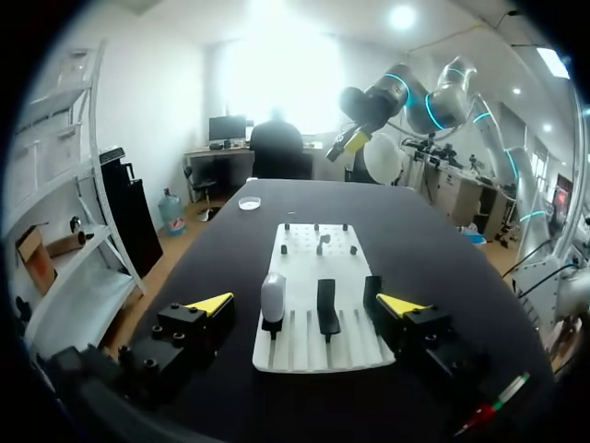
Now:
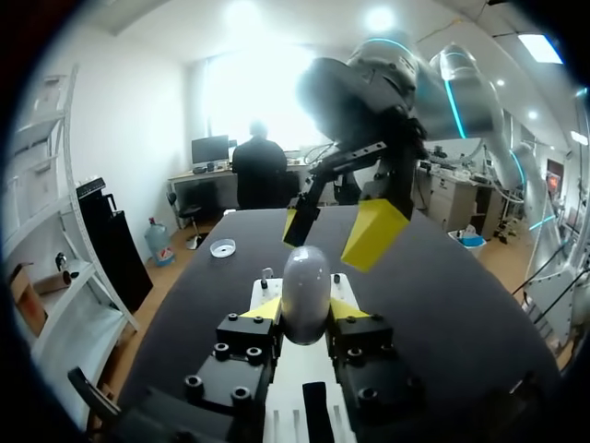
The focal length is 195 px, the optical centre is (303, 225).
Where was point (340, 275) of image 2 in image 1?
[348, 225]
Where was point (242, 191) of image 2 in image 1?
[259, 168]
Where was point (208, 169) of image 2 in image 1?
[225, 146]
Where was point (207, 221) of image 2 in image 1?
[220, 196]
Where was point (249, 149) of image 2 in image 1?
[268, 127]
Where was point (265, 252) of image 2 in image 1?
[287, 208]
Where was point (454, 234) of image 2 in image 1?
[456, 229]
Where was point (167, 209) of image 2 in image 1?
[181, 182]
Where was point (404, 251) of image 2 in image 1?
[402, 219]
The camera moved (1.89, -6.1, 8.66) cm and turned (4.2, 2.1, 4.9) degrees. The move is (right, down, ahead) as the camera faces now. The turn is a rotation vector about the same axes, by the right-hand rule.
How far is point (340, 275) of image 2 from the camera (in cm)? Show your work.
Same point in image 1: (348, 225)
Lens distortion: small
Without the rotation = (348, 225) rotated by (-4.2, -2.1, -4.9) degrees = (341, 236)
Parallax in y = 236 - 275 = -39 px
Pixels from centre = 236 - 225 = 11 px
Depth = (focal length · move down - pixels from centre · move ahead) / parallax = (195 · (-6.1) - 11 · 8.66) / (-39) = (-1189.5 - 95.26) / (-39) = -1284.76 / (-39) = 32.9 cm
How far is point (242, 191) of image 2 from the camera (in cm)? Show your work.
Same point in image 1: (259, 168)
Lens distortion: small
Without the rotation = (259, 168) rotated by (-4.2, -2.1, -4.9) degrees = (248, 187)
Parallax in x = 248 - 242 = 6 px, too small to triangulate
Estimated depth ≈ 166.9 cm
